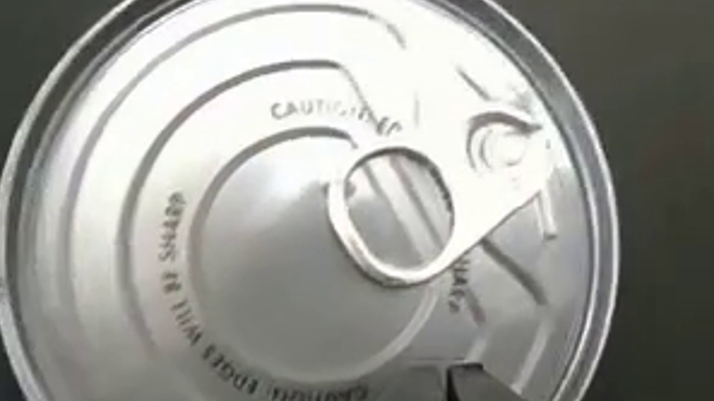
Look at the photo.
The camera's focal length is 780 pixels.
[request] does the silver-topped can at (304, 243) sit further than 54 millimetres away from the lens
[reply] Yes
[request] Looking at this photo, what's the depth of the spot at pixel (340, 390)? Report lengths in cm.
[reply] 12.3 centimetres
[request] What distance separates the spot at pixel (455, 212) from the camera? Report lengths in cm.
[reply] 12.9 centimetres
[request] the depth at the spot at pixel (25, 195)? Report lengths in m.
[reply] 0.130 metres
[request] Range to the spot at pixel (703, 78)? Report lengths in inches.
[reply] 5.8 inches
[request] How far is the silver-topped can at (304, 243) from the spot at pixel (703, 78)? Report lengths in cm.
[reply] 8.3 centimetres
